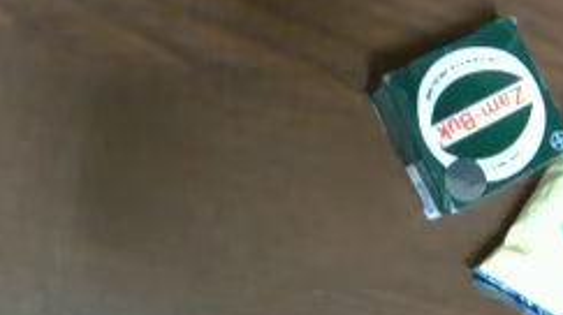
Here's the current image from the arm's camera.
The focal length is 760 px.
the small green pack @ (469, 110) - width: 7 cm
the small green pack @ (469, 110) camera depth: 31 cm
